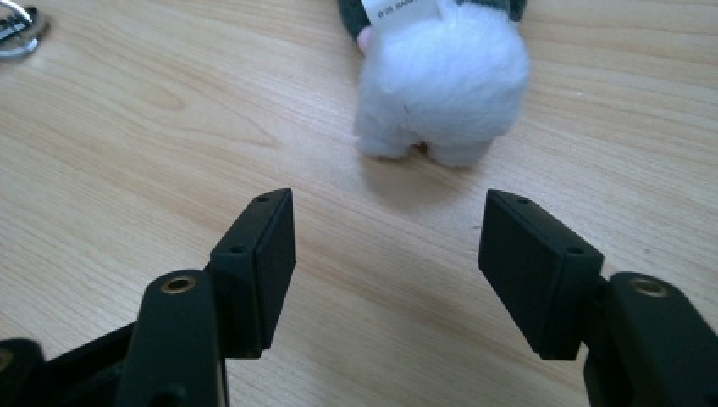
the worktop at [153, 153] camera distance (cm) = 15
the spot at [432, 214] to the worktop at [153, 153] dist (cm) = 12
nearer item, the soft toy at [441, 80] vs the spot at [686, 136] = soft toy at [441, 80]
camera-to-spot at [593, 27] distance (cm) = 16
